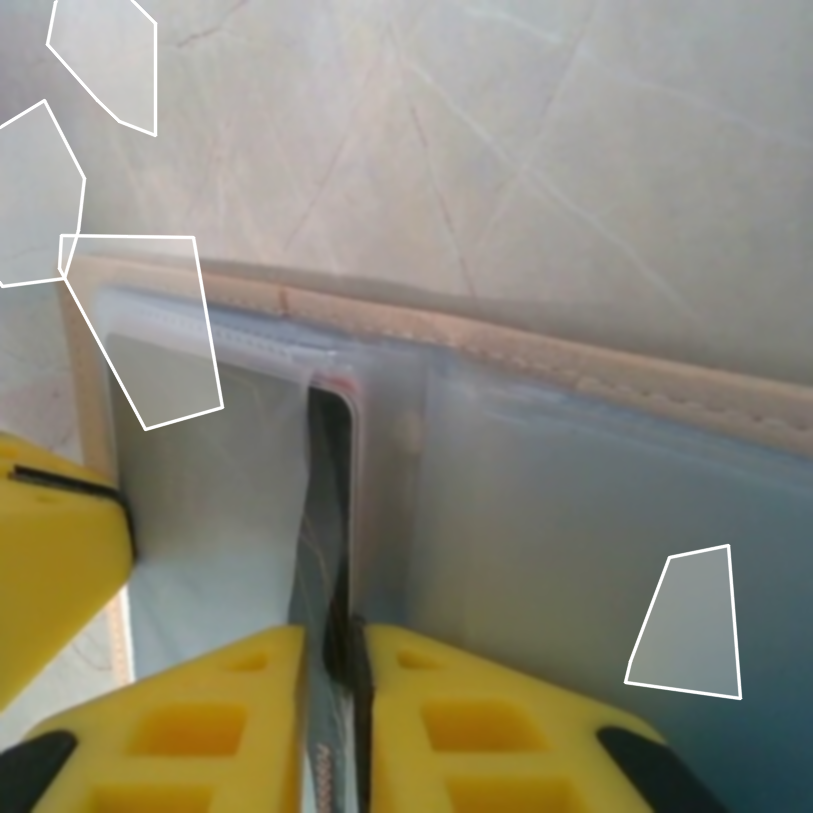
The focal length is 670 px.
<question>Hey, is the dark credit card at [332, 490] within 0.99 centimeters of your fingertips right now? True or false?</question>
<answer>False.</answer>
